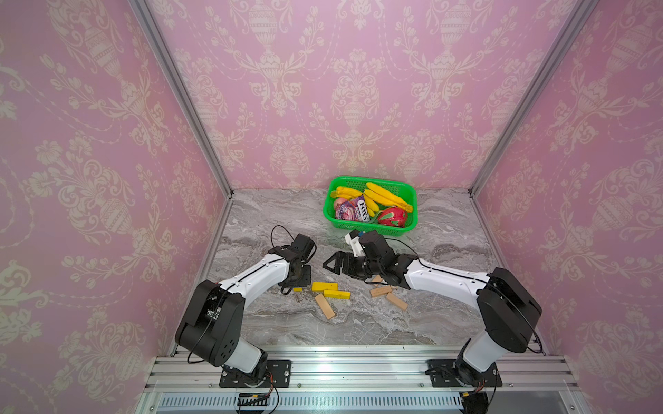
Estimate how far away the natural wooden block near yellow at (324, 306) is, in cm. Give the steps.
Real size ~ 9.0 cm
Edges: (317, 294), (332, 317)
Size in pixels = sqrt((332 - 317)**2 + (317 - 294)**2) = 27 px
Focal length ~ 260 px
Depth = focal length * real size / size in pixels = 260 * 9.0 / 27 = 86.7 cm
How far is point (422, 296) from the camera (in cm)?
90.6
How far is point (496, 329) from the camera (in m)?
0.466
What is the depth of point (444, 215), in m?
1.141
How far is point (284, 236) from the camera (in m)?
1.067
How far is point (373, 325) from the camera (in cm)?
84.5
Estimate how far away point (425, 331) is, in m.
0.834
